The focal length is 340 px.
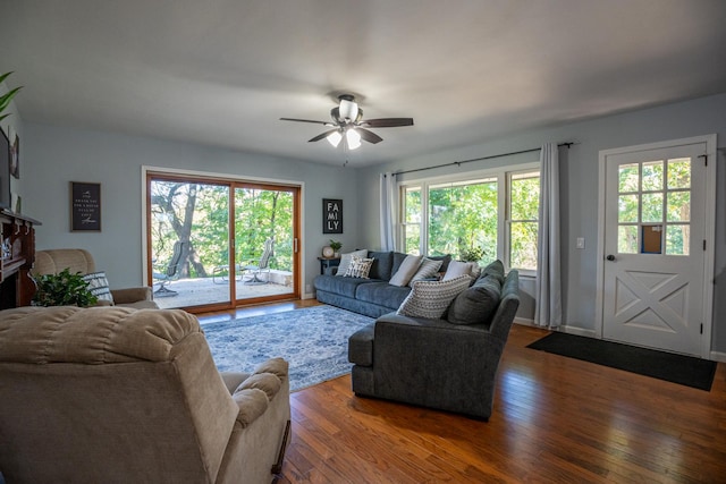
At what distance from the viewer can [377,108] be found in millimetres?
3494

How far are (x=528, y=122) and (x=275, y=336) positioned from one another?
389 cm

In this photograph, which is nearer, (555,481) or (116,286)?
(555,481)

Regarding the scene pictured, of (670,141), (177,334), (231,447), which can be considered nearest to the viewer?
(177,334)

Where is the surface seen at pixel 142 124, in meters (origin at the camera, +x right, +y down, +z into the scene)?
(-2.61, -1.39, 4.00)

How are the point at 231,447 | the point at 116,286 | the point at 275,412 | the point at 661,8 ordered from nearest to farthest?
the point at 231,447, the point at 275,412, the point at 661,8, the point at 116,286

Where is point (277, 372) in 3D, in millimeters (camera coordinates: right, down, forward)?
(-397, 605, 1569)

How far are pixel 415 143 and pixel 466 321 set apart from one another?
3.31 m

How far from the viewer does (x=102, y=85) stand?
293cm

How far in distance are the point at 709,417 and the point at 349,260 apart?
450cm

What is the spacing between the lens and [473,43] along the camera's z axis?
2.29 metres

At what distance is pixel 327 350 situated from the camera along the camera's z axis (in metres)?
3.48

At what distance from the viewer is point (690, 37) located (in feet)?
7.32

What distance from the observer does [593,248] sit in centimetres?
394

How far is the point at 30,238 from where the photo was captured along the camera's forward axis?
2152 millimetres

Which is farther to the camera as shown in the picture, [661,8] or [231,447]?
[661,8]

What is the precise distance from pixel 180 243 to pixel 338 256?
266cm

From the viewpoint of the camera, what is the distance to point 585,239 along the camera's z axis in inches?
158

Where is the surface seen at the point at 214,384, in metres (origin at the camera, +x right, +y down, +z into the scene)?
(-0.42, 0.40, 0.95)

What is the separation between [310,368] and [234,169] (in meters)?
3.62

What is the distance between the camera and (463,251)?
16.9 ft

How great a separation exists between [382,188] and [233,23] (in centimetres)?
433

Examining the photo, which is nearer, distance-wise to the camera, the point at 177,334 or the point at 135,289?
the point at 177,334
